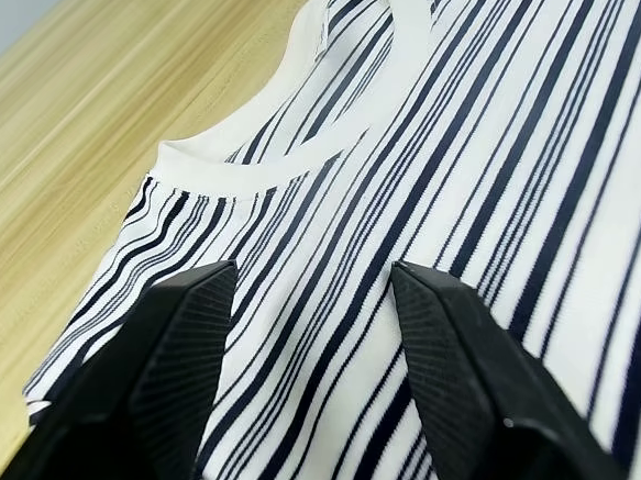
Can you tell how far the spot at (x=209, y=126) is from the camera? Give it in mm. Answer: 199 mm
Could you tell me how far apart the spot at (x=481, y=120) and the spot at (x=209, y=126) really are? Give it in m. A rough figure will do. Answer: 0.15 m
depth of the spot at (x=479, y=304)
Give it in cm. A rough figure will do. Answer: 6 cm
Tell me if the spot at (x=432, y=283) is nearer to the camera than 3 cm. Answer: no
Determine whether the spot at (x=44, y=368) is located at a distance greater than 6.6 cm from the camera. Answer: yes
